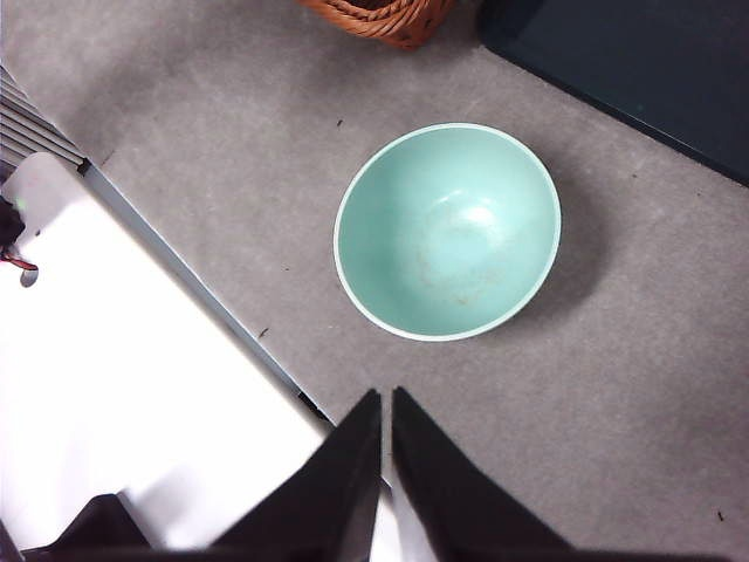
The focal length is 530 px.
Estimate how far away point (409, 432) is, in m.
0.097
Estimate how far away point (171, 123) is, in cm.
43.2
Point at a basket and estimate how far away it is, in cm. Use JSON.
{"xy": [404, 24], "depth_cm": 31.4}
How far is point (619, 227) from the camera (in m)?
0.300
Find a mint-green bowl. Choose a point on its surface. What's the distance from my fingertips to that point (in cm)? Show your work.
Where the fingertips would meet: pixel (387, 406), depth ≈ 12.3 cm
Mint-green bowl: pixel (448, 223), depth ≈ 33.0 cm
Forward = object depth - fingertip depth = 33.0 - 12.3 = 20.7 cm
Right of the fingertips ≈ 4.0 cm
Down from the fingertips ≈ -6.5 cm
Straight-line distance = √(forward² + right² + down²) = √(20.7² + 4.0² + (-6.5)²) = 22.1 cm
